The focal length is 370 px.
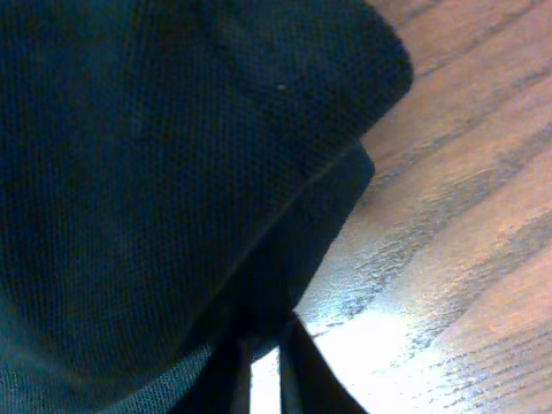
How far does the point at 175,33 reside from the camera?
2.84 inches

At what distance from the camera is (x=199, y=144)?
71 mm

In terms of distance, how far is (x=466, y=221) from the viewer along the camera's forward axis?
0.095 meters

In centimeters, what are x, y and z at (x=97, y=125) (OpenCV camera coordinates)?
(-3.7, -1.7, 7.5)

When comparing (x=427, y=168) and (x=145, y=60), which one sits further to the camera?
(x=427, y=168)

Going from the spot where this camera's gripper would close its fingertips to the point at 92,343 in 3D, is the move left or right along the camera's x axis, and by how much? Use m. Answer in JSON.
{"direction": "left", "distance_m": 0.038}

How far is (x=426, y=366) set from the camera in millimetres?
106

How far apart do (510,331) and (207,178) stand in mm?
92

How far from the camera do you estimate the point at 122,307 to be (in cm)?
8.1

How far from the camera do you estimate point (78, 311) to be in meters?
0.082

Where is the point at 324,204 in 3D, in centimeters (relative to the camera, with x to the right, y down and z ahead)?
(1.2, -0.1, 9.0)

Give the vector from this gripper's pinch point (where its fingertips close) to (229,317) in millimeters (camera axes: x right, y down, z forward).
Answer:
(-8, -6, 1)

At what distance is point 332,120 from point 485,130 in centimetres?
4.1

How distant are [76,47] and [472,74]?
0.086 m

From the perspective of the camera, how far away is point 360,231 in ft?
0.311

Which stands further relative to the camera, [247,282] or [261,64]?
[247,282]

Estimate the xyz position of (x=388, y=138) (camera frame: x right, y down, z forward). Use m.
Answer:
(0.026, -0.016, 0.089)

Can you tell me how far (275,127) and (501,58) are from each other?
0.182ft

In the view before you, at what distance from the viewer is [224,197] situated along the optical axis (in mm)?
73

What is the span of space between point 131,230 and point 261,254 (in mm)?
31

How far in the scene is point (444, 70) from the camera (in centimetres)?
8.5

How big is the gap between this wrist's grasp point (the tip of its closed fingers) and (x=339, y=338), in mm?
23

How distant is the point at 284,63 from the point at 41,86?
0.050 metres
